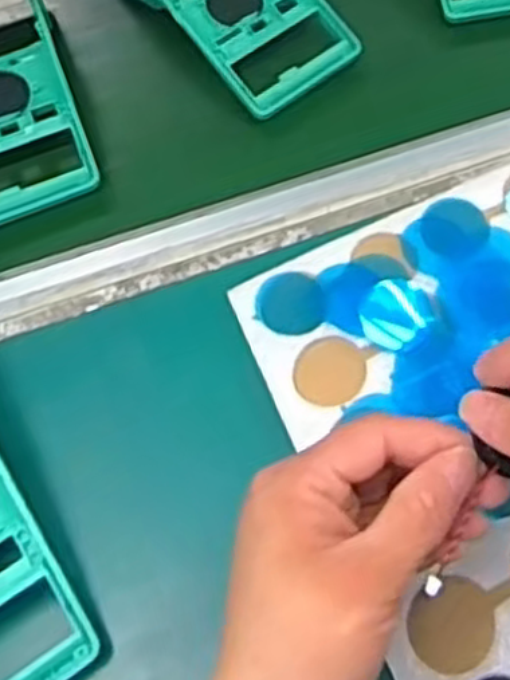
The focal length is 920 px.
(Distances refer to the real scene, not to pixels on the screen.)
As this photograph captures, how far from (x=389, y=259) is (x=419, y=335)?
43 millimetres

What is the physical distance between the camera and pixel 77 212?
1.748 feet

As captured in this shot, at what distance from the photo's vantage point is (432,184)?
493 millimetres

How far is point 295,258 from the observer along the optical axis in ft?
1.558

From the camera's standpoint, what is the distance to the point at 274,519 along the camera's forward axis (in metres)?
0.311

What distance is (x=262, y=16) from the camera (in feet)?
1.791

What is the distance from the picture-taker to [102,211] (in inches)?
20.87

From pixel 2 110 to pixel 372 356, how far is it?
0.886 feet

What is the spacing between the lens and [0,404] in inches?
18.89

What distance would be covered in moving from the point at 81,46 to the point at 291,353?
11.43 inches

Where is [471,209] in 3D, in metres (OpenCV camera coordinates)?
(0.112, -0.066, 0.466)

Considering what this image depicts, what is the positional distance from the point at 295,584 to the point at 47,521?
0.601ft

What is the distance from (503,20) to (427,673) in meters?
0.380

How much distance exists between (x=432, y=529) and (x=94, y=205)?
298mm

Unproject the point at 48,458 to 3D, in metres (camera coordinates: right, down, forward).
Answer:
(-0.094, 0.051, 0.466)

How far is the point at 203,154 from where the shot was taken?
1.761ft

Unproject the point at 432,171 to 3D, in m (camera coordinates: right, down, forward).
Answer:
(0.098, -0.093, 0.500)

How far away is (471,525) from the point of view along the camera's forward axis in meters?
0.342
